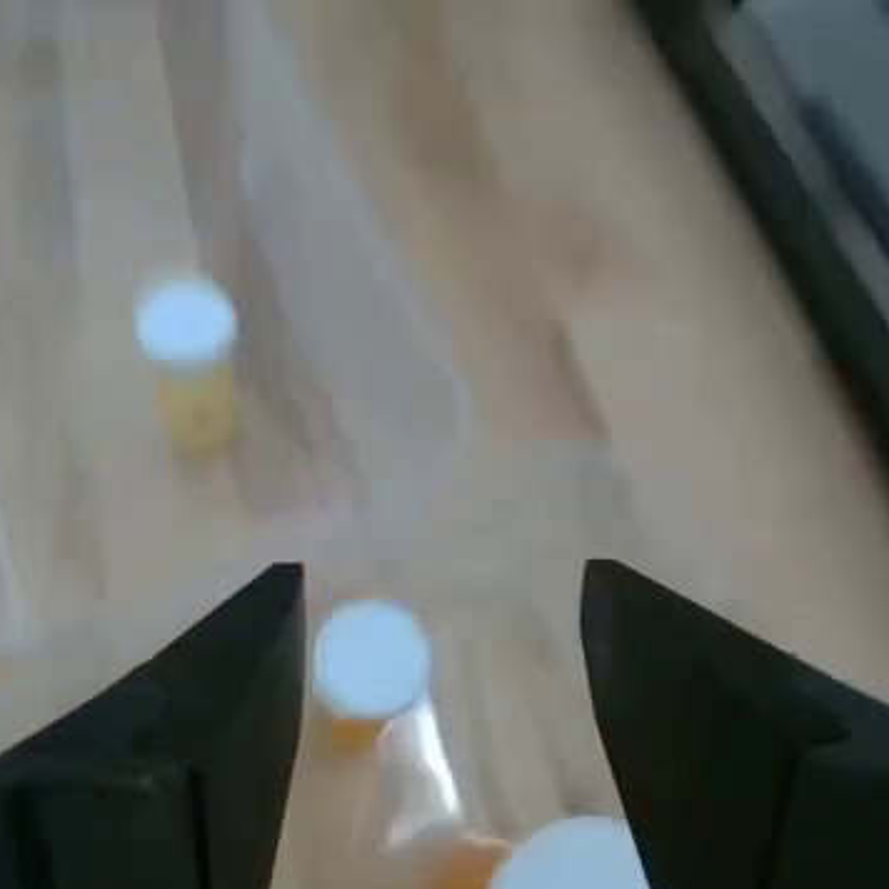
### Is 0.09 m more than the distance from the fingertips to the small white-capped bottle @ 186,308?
No

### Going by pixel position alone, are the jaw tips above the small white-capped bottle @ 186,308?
No.

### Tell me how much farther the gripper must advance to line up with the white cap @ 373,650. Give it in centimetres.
The white cap @ 373,650: 6.3 cm.

